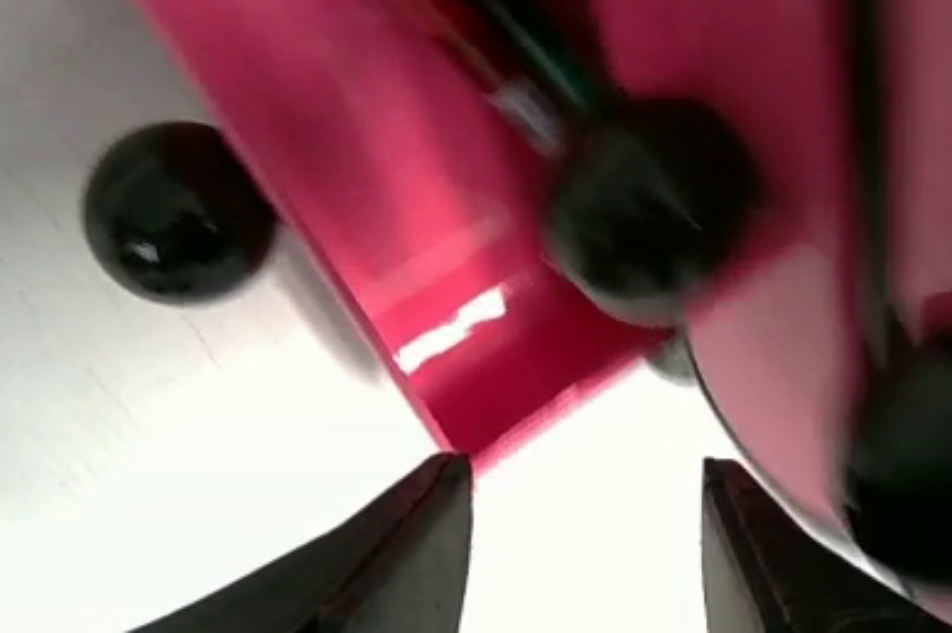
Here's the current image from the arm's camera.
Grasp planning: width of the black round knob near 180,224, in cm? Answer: 2.8 centimetres, roughly.
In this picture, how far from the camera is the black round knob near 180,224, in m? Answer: Close to 0.155 metres.
